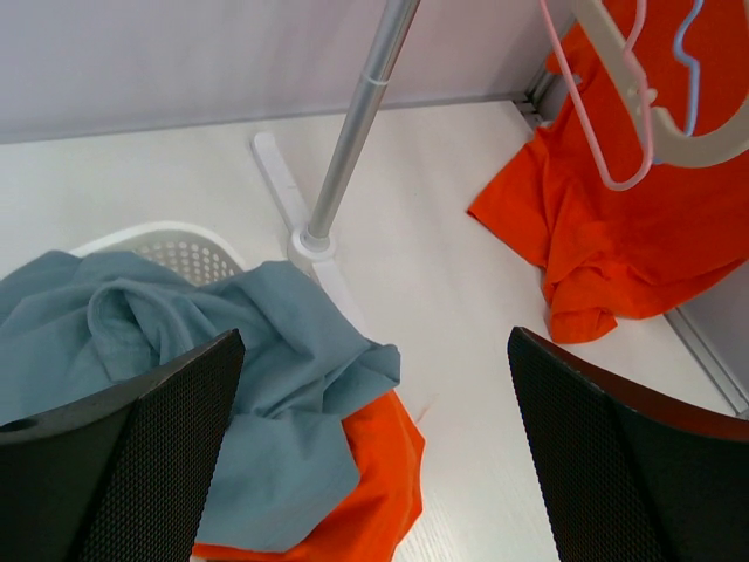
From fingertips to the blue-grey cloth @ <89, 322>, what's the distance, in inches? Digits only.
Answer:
9.9
